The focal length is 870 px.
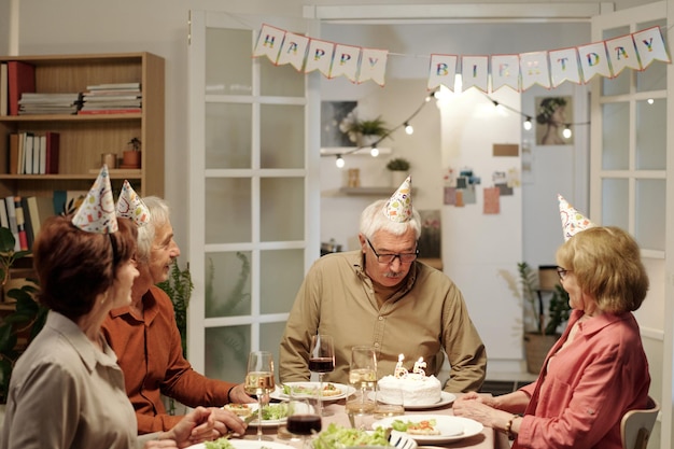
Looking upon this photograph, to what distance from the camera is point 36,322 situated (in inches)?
169

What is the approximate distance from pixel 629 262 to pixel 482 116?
193 inches

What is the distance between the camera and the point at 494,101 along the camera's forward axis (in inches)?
270

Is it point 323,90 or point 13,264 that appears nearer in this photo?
point 13,264

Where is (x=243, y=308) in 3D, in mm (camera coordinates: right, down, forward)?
(-492, 444, 4625)

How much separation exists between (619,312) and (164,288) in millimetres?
2617

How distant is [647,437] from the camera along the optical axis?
94.4 inches

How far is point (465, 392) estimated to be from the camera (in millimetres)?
3127

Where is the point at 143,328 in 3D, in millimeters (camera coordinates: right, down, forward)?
(-610, 330, 2760)

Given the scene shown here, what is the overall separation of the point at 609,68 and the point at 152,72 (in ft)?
7.69

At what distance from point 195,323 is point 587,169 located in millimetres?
4195

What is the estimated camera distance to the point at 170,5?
480 cm

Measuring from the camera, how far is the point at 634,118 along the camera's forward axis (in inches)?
175

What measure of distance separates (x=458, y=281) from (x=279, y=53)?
3.42 metres

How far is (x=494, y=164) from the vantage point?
722 cm

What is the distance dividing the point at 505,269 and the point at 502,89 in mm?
1481

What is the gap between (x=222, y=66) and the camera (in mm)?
4539

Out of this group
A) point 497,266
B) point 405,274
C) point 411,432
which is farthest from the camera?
point 497,266

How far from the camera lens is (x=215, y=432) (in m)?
2.31

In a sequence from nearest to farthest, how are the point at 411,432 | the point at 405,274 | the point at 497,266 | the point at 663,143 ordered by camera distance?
the point at 411,432 → the point at 405,274 → the point at 663,143 → the point at 497,266

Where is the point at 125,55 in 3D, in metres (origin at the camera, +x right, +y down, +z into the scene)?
(-1.11, -0.89, 4.58)

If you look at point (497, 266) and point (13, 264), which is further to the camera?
point (497, 266)

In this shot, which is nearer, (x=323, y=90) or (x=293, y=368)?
(x=293, y=368)
